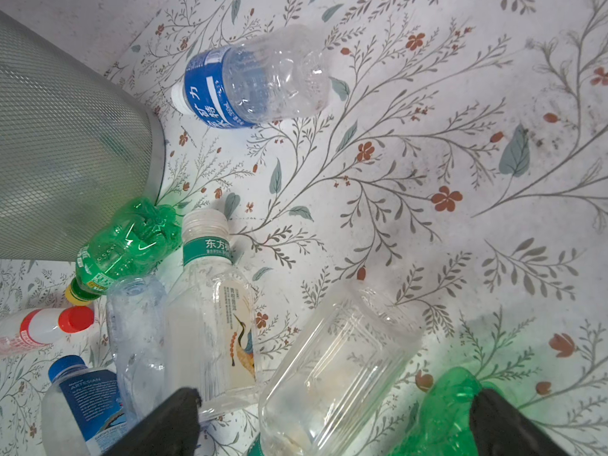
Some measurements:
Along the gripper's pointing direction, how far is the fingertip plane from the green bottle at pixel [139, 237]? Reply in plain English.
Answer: To be level with the green bottle at pixel [139, 237], the gripper must still advance 0.198 m.
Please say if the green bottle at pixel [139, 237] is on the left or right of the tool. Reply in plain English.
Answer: From the hand's current position, the green bottle at pixel [139, 237] is to the left.
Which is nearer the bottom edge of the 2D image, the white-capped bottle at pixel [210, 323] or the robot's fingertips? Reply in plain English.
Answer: The robot's fingertips are closer to the bottom edge than the white-capped bottle at pixel [210, 323].
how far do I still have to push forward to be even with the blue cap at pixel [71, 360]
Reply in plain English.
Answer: Depth-wise, along the approach, the blue cap at pixel [71, 360] lies in front of the fingers by 0.168 m.
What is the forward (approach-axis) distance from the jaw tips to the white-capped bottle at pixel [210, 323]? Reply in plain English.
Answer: Counting only the direction the gripper points, the white-capped bottle at pixel [210, 323] is ahead of the jaw tips by 0.107 m.
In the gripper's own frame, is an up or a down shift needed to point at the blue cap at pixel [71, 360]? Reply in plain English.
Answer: To aim directly at the blue cap at pixel [71, 360], the end effector must shift, in its own frame, down.
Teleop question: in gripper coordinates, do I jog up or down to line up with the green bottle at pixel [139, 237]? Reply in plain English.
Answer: To aim directly at the green bottle at pixel [139, 237], the end effector must shift, in its own frame, down.
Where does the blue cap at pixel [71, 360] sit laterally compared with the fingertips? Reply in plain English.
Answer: The side-to-side move that centers the gripper on the blue cap at pixel [71, 360] is 0.301 m left.
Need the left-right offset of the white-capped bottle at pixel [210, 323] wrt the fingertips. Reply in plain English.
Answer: Laterally, the white-capped bottle at pixel [210, 323] lies away from the gripper tips by 0.098 m left.
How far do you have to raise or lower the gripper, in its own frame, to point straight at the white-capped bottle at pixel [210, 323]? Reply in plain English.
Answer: In the gripper's frame, the vertical correction needed to align with the white-capped bottle at pixel [210, 323] is 0.059 m down.
